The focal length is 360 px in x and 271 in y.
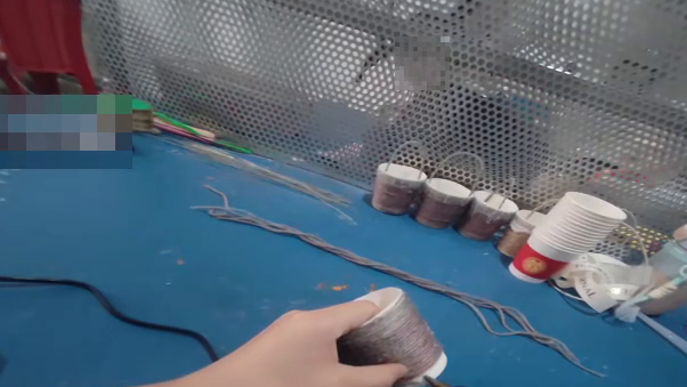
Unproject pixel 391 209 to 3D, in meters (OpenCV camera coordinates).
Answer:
(0.070, 0.032, 0.530)

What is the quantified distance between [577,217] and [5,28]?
2332 millimetres

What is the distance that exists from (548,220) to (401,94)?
0.53m

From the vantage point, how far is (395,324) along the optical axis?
194 mm

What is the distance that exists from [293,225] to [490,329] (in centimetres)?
26.7

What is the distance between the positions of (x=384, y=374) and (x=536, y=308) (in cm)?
28.1

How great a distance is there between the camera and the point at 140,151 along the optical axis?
560 mm

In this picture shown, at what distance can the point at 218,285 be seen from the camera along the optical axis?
301mm

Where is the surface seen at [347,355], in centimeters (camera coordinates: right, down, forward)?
(0.0, 12.7, 19.1)

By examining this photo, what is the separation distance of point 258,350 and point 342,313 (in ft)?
0.16

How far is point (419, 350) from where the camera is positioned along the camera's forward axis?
0.641 ft

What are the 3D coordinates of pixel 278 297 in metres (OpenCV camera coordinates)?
(-0.059, 0.118, 0.301)

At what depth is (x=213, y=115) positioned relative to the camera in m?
0.68

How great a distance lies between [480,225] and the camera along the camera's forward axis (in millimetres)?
494

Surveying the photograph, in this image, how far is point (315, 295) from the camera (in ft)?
1.03

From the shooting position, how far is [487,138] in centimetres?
89.5

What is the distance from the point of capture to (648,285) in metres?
0.37
